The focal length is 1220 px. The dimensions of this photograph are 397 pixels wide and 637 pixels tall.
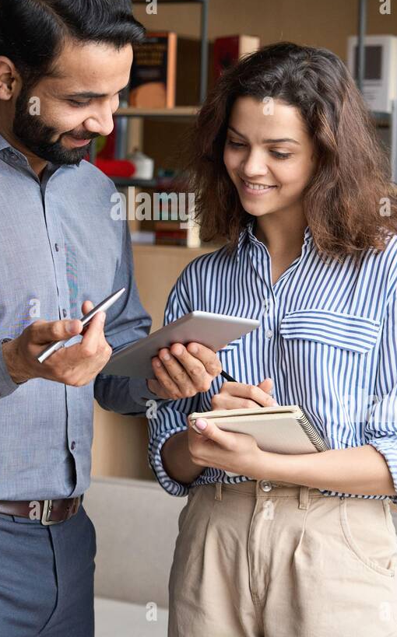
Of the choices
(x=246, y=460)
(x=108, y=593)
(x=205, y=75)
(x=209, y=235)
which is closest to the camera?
(x=246, y=460)

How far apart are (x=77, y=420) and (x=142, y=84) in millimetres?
2640

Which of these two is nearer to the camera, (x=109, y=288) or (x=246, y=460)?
(x=246, y=460)

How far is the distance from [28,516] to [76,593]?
17 cm

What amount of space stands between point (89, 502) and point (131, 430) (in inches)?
22.1

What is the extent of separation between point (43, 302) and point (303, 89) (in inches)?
17.3

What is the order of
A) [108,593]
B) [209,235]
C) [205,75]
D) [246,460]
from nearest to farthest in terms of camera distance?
[246,460] < [209,235] < [108,593] < [205,75]

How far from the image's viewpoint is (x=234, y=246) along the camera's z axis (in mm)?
1669

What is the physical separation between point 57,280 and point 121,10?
0.37 m

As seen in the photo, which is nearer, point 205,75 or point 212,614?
point 212,614

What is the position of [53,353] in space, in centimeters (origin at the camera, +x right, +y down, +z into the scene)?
(-16, 4, 135)

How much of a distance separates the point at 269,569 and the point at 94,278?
19.0 inches

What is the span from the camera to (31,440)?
1.60 metres

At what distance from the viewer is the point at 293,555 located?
4.94 feet

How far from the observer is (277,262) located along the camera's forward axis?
64.3 inches

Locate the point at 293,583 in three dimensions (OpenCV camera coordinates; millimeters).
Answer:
(115, 321, 1503)

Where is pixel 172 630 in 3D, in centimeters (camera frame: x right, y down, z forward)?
(-3, 41, 162)

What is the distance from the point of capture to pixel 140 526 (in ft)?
10.5

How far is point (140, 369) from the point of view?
159 cm

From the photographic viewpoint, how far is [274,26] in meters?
9.22

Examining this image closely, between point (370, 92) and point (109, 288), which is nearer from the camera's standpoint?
point (109, 288)

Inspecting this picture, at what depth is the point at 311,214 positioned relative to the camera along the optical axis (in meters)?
1.56

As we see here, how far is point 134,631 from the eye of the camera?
3007 millimetres
